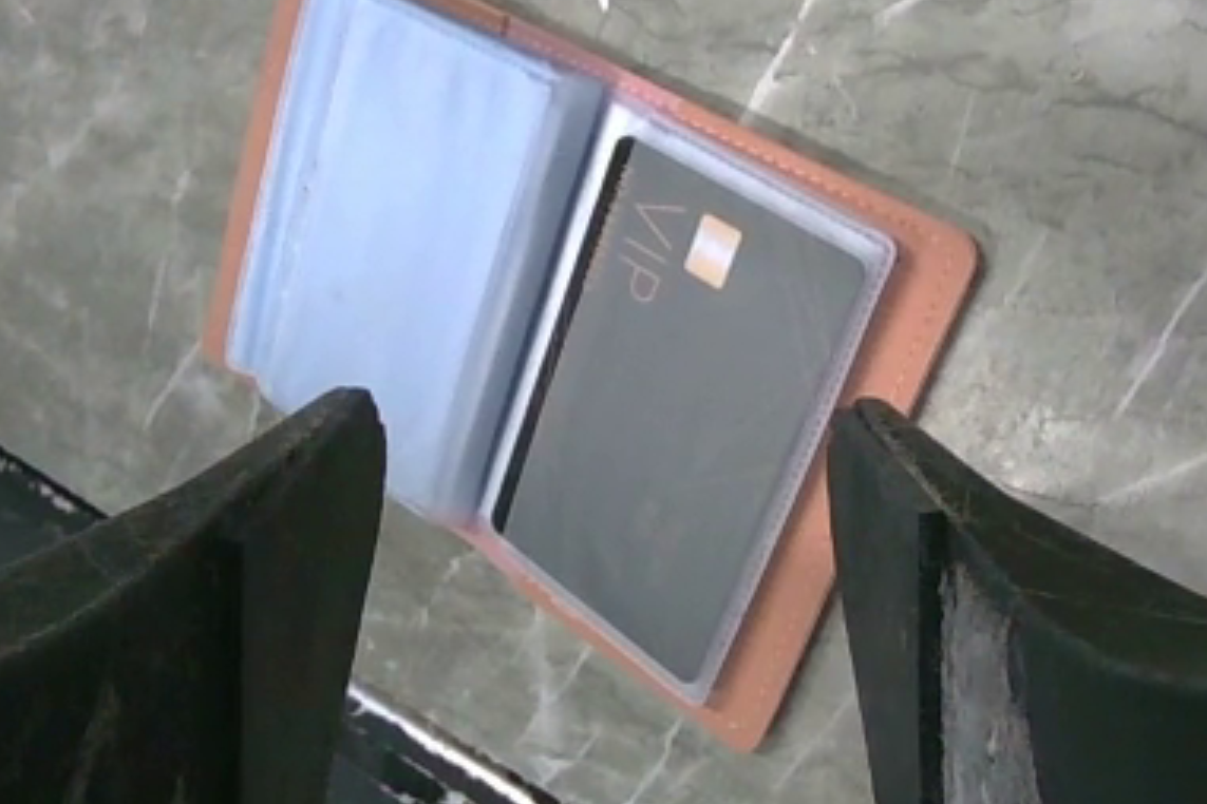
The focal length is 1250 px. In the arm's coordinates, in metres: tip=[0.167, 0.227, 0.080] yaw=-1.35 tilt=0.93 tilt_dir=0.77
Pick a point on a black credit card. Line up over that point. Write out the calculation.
Black credit card: pixel (701, 343)
Where the gripper would land: (852, 333)
Error right in the picture ~ -0.028 m
Error up in the picture ~ -0.005 m
Picture right, in the arm's axes = (cos(yaw), sin(yaw)) = (cos(-1.35), sin(-1.35)) = (0.219, -0.976)
Picture up, in the arm's axes = (-sin(yaw), cos(yaw)) = (0.976, 0.219)
Move = error right * picture right + error up * picture up = -0.028 * (0.219, -0.976) + (-0.005) * (0.976, 0.219) = (-0.011, 0.026) m
New position = tip + move = (0.167, 0.227) + (-0.011, 0.026) = (0.156, 0.253) m
Distance to move = sqrt((-0.011)**2 + 0.026**2) = 0.028 m
Lined up before moving (within 0.02 m)? 0.028 >= 0.02, so no
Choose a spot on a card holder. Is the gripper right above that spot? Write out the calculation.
Card holder: pixel (432, 137)
Where the gripper would land: (852, 333)
Error right in the picture ~ -0.086 m
Error up in the picture ~ 0.029 m
Picture right, in the arm's axes = (cos(yaw), sin(yaw)) = (cos(-1.35), sin(-1.35)) = (0.219, -0.976)
Picture up, in the arm's axes = (-sin(yaw), cos(yaw)) = (0.976, 0.219)
Move = error right * picture right + error up * picture up = -0.086 * (0.219, -0.976) + 0.029 * (0.976, 0.219) = (0.009, 0.090) m
New position = tip + move = (0.167, 0.227) + (0.009, 0.090) = (0.176, 0.317) m
Distance to move = sqrt(0.009**2 + 0.090**2) = 0.090 m
Lined up (within 0.02 m)? 0.090 >= 0.02, so no
